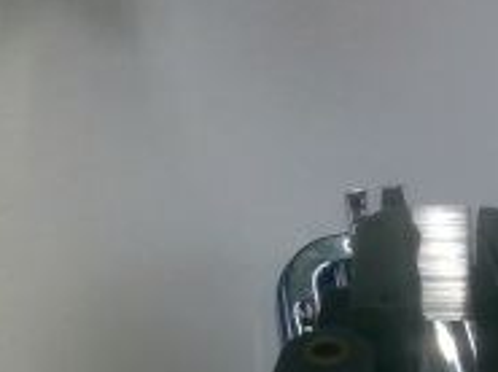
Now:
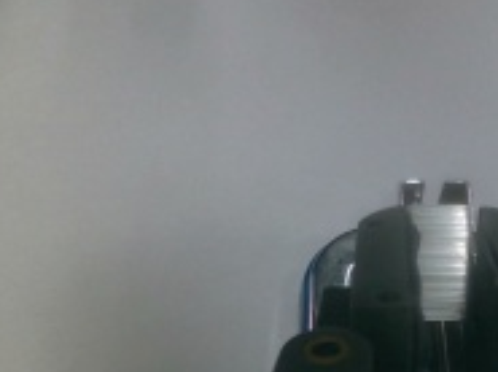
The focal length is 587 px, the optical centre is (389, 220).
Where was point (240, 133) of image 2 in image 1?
[201, 173]
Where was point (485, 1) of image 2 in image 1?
[404, 29]
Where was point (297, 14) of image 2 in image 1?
[238, 62]
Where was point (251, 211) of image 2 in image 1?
[220, 240]
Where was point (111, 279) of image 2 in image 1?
[102, 315]
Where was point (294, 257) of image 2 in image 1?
[263, 274]
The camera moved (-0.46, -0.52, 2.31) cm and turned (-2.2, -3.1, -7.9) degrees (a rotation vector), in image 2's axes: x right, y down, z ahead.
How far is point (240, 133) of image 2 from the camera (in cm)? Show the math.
Match in image 1: (201, 173)
Lens distortion: small
Corrected for the turn = (201, 173) rotated by (2.2, 3.1, 7.9) degrees = (244, 128)
Disparity in y = 128 - 133 = -5 px, too small to triangulate
Depth ≈ 17.6 cm
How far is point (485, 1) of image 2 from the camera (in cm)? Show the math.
Match in image 1: (404, 29)
Lens distortion: small
Corrected for the turn = (404, 29) rotated by (2.2, 3.1, 7.9) degrees = (464, 9)
Disparity in x = 464 - 485 = -21 px
Pixels from centre = 464 - 389 = 75 px
Depth = (focal length · move right - pixels from centre · move ahead) / disparity = (587 · (-0.46) - 75 · 2.31) / (-21) = (-270.02 - 173.25) / (-21) = -443.27 / (-21) = 21.1 cm
